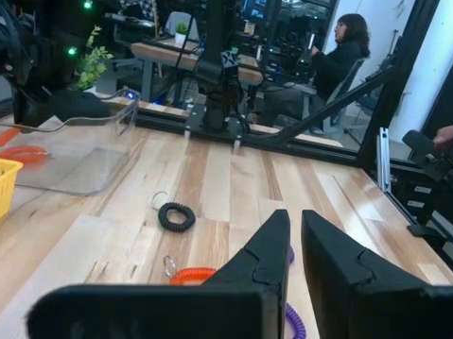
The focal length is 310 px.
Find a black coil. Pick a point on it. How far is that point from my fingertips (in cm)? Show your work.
Where the fingertips would meet: pixel (297, 225), depth ≈ 11.0 cm
Black coil: pixel (175, 227), depth ≈ 36.4 cm
Ahead = object depth - fingertip depth = 36.4 - 11.0 = 25.4 cm
Right of the fingertips ≈ -12.1 cm
Down from the fingertips ≈ 4.6 cm
Straight-line distance = √(ahead² + right² + down²) = √(25.4² + (-12.1)² + 4.6²) = 28.5 cm
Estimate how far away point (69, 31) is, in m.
0.351
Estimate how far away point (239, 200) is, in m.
0.468
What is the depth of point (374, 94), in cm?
68.1
